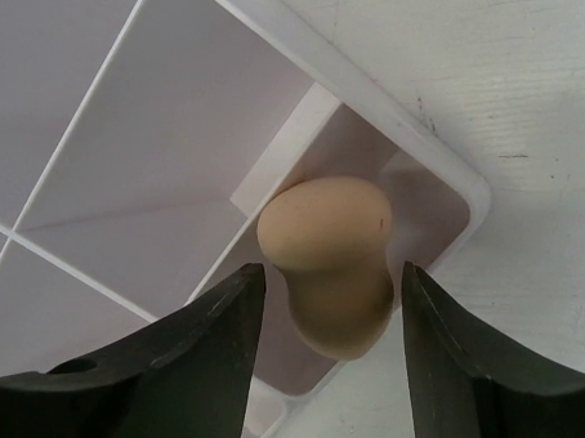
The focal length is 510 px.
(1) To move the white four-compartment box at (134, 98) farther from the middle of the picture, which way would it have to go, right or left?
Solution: left
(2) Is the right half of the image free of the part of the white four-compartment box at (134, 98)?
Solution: yes
